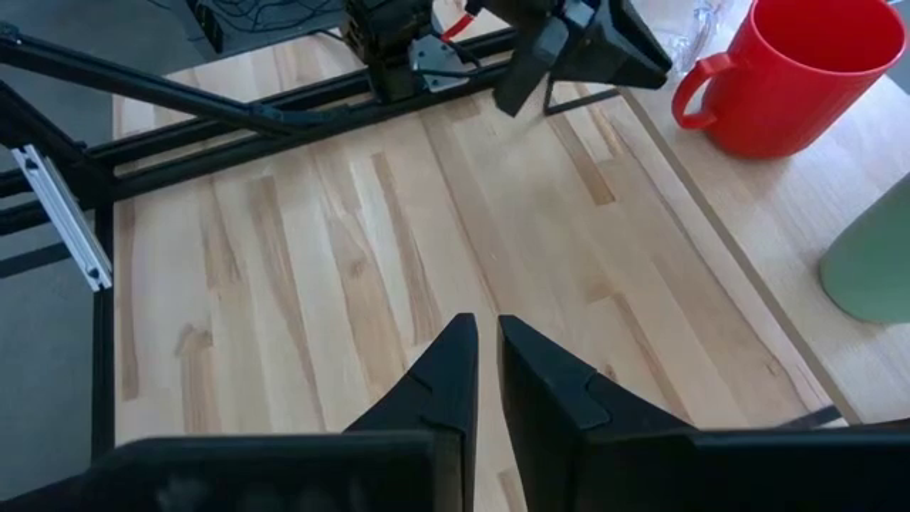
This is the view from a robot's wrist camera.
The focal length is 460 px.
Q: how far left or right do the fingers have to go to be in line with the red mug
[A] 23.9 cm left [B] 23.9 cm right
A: [B]
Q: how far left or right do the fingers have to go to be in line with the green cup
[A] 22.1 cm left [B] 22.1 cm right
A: [B]
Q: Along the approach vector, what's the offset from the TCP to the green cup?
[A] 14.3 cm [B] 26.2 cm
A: [A]
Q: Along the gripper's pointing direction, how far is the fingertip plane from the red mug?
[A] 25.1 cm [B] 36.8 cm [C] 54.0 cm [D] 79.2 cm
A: [A]
